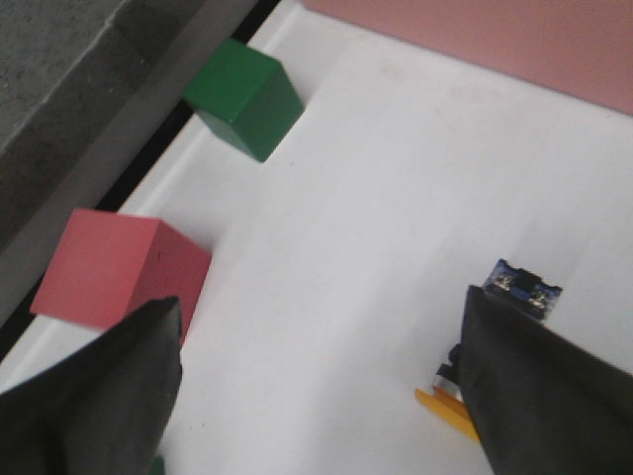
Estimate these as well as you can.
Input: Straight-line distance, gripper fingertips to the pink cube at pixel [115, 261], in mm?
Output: 172
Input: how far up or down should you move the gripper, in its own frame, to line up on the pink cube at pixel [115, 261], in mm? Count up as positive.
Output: -38
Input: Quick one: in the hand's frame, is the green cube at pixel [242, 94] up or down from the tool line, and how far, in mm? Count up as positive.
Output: 38
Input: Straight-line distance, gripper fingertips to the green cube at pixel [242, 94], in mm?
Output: 208
